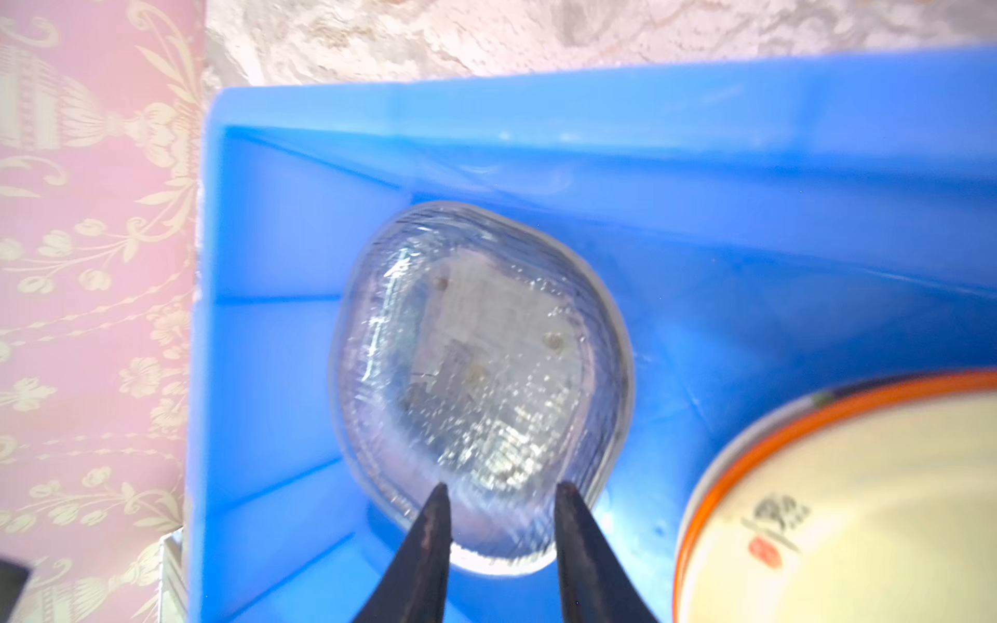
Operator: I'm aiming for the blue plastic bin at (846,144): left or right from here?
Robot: right
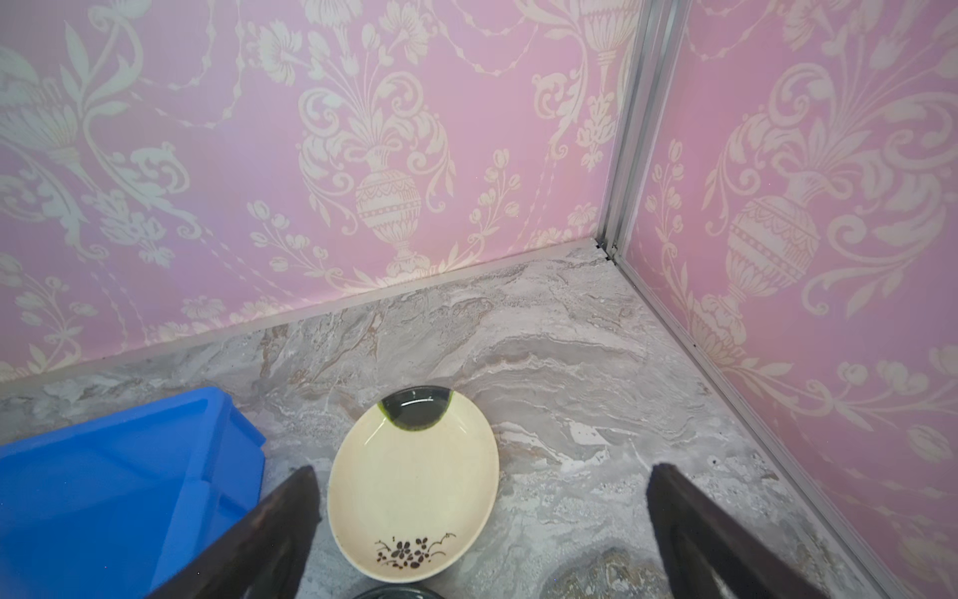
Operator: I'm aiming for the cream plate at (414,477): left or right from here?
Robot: left
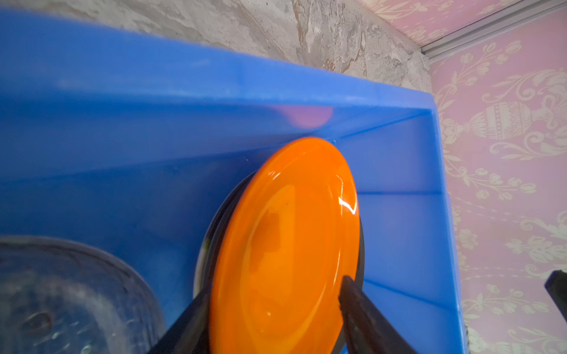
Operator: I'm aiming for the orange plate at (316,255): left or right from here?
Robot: right
